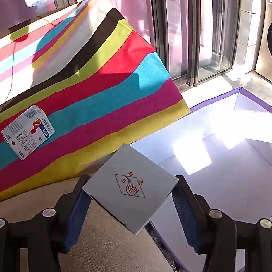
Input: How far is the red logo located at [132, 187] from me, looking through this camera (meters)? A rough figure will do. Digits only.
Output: 0.10
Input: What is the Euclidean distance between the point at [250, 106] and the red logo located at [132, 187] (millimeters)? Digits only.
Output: 366
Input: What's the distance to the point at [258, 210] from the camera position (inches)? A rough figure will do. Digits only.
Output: 11
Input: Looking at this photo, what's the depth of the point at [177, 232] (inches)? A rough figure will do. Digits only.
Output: 11
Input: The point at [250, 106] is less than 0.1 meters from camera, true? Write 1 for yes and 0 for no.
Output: 0
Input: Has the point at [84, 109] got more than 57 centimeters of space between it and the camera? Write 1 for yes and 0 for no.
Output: 0
